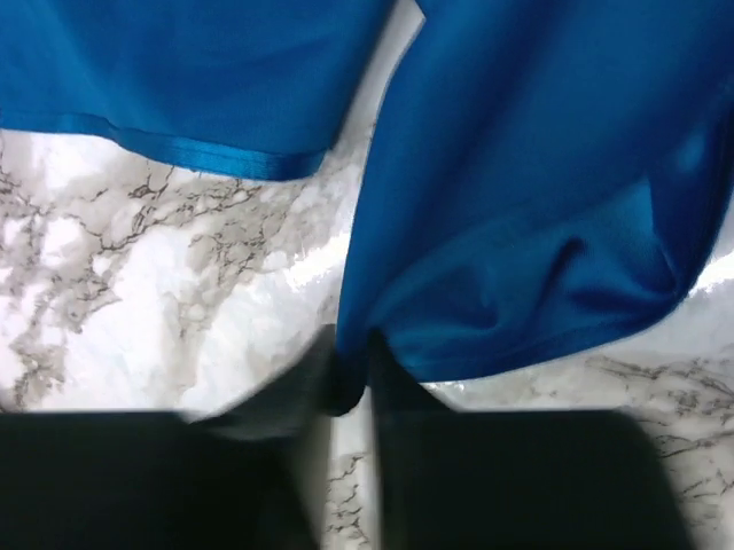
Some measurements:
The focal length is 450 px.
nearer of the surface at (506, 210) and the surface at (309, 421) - the surface at (309, 421)
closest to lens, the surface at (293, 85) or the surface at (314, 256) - the surface at (293, 85)
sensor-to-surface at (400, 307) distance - 14.6 centimeters
